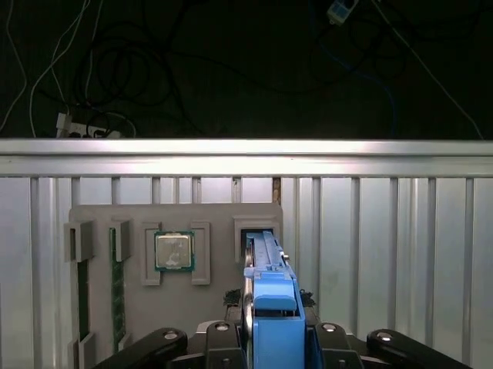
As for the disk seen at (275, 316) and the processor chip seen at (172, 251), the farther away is the processor chip.
